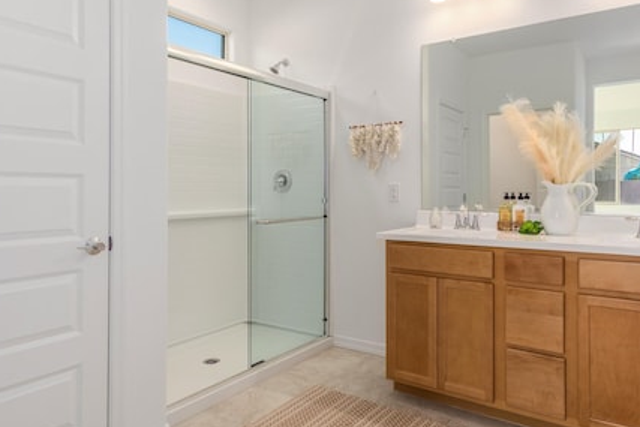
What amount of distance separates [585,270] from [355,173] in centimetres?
170

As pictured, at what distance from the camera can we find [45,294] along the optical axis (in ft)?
5.97

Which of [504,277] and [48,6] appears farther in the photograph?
[504,277]

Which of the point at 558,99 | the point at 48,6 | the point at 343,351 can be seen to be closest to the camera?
the point at 48,6

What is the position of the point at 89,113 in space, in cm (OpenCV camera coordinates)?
(-89, -39, 189)

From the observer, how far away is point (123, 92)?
201 cm

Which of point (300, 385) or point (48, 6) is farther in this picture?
point (300, 385)

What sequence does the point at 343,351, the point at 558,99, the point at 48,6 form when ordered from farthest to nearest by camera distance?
the point at 343,351
the point at 558,99
the point at 48,6

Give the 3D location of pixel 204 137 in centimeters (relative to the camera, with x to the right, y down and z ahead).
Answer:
(-83, -56, 354)

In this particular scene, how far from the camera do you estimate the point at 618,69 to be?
8.12 ft

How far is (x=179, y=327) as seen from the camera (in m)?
3.46

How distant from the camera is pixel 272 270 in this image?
10.6 ft

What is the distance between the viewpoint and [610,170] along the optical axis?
2.51 meters

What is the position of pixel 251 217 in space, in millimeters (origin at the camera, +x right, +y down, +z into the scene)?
(-431, 22, 3108)

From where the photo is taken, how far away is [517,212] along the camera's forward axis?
2.70 m

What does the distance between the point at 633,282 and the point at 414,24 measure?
2.02 m

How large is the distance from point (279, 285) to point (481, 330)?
1.38 meters

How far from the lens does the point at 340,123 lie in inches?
138

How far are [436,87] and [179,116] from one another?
1749 mm

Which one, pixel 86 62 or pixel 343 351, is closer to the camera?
pixel 86 62

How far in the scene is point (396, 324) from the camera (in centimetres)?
270

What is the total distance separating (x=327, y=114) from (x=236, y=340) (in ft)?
5.58

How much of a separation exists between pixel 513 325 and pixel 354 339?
4.70 feet
